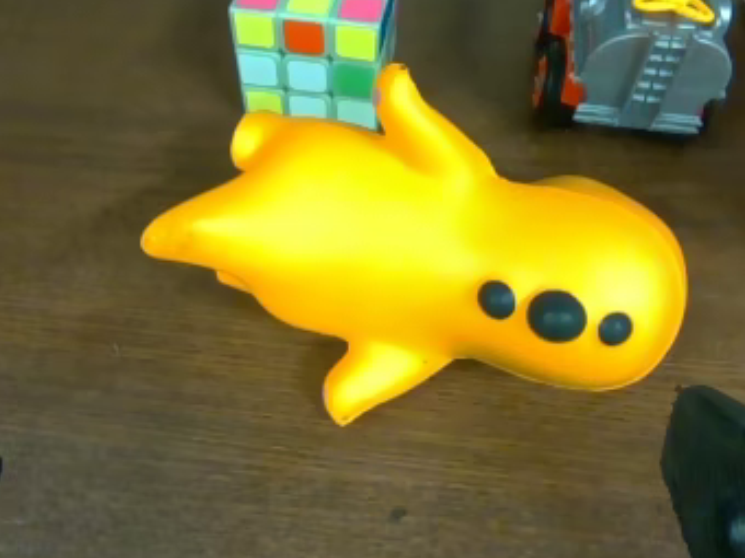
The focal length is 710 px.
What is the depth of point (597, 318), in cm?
17.2
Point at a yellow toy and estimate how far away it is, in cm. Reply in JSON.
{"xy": [432, 261], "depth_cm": 18.7}
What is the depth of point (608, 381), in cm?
18.1
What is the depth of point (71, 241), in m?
0.259
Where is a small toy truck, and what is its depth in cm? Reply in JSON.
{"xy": [632, 25], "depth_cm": 22.7}
